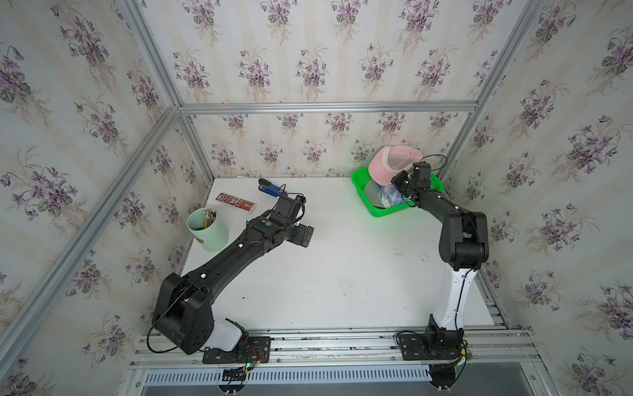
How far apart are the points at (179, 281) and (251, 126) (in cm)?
79.0
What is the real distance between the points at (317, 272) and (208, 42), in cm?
89.0
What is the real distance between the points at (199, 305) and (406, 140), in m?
1.057
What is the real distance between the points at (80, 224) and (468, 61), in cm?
127.8
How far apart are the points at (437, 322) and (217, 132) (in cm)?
108.8
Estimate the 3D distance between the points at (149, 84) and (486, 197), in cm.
133.3
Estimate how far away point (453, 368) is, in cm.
71.8
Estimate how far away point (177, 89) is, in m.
0.910
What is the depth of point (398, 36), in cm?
81.2
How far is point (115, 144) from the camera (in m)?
0.685
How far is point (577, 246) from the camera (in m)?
0.663
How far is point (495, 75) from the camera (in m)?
0.866
